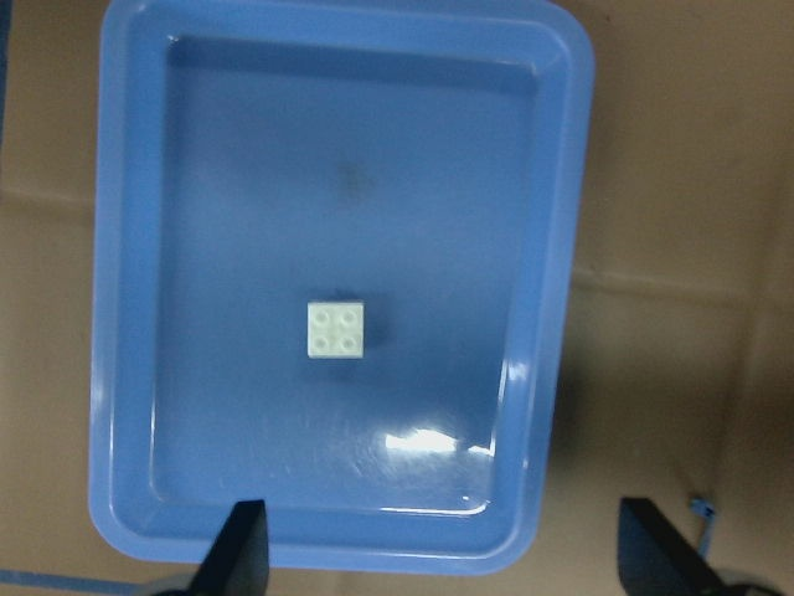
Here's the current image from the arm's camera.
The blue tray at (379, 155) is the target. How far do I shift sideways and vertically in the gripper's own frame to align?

27 millimeters to the left, 123 millimeters up.

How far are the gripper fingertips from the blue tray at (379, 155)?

242 millimeters.

